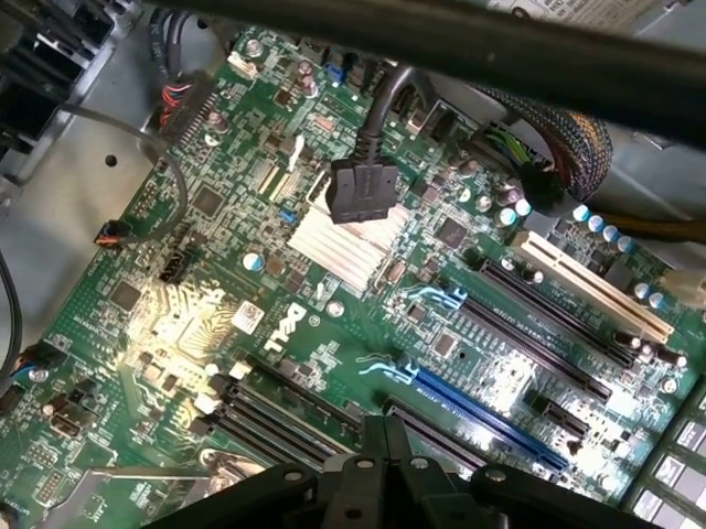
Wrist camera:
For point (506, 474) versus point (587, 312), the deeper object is point (587, 312).
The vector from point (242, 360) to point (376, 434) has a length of 3.9 inches.
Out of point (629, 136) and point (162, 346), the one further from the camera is point (162, 346).
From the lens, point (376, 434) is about 5.1 inches away.
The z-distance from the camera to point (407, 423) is 8.1 inches.
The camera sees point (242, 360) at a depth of 8.2 inches.
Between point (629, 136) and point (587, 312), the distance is 3.7 inches.
